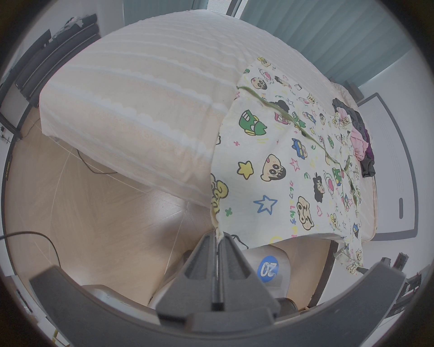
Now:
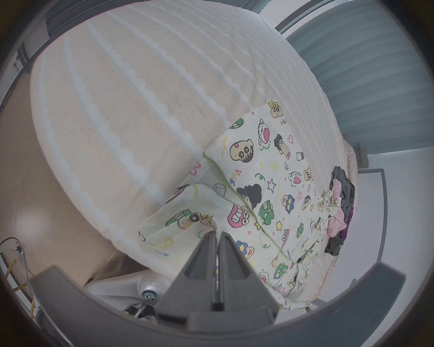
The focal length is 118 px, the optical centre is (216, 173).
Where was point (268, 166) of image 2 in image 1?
[280, 91]
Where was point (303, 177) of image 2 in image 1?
[309, 101]
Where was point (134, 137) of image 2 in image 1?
[190, 83]
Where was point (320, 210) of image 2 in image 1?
[338, 127]
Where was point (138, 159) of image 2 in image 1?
[200, 93]
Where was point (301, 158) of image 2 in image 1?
[300, 88]
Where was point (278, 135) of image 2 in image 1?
[275, 76]
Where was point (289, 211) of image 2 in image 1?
[314, 123]
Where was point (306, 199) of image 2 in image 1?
[321, 116]
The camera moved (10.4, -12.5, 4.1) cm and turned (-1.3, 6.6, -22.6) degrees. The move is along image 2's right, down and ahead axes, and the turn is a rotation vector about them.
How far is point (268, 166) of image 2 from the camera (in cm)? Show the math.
In image 1: (280, 91)
Lens distortion: too large to triangulate
Estimated depth ≈ 21.5 cm
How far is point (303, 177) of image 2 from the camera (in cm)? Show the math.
In image 1: (309, 101)
Lens distortion: too large to triangulate
Estimated depth ≈ 27.5 cm
